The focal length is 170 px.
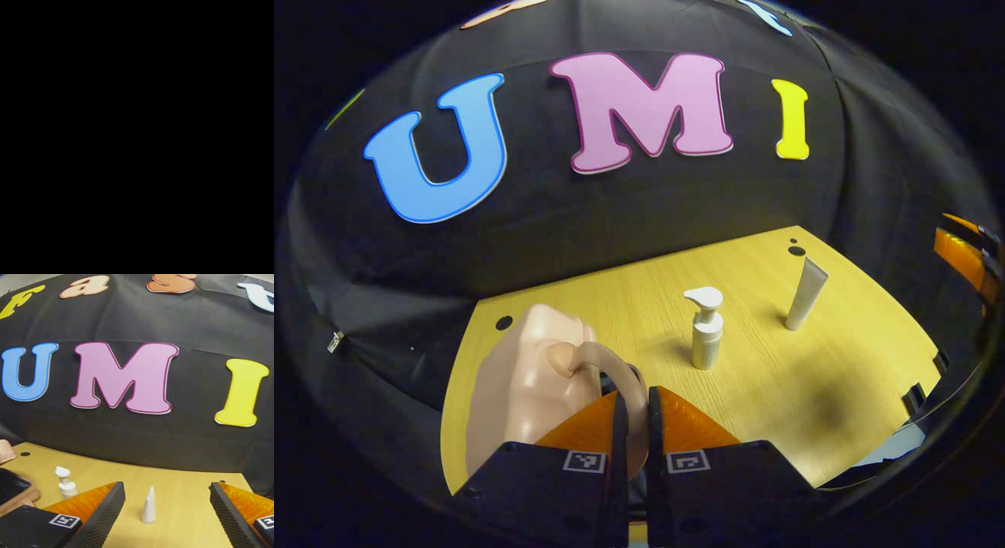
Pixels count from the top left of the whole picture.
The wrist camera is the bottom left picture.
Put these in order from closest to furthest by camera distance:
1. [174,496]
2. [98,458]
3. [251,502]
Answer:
[251,502], [174,496], [98,458]

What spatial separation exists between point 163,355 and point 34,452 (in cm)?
78.7

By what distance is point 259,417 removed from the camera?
20.27 inches

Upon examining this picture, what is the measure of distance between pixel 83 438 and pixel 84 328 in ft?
1.672

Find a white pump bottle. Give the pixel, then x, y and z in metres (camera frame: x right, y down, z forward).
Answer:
[66, 483], at (-0.191, 0.198, 0.370)

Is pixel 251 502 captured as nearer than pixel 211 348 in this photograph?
Yes

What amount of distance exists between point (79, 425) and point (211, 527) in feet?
2.055

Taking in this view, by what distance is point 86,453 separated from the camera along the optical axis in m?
0.710

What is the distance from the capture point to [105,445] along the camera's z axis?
67.6 cm

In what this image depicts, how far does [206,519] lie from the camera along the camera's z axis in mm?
354

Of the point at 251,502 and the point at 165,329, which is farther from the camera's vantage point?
the point at 165,329

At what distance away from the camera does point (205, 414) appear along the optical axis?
56.2cm

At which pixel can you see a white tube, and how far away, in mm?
(148, 505), 334 mm

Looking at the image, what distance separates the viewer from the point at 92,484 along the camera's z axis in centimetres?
54.4

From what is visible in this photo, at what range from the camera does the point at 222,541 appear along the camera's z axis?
24.7cm

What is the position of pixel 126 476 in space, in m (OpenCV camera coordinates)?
(-0.048, 0.282, 0.612)

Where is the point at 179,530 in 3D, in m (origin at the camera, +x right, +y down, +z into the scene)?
(0.094, 0.341, 0.316)

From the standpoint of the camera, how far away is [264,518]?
0.052m

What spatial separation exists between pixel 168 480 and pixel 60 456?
51.1 centimetres
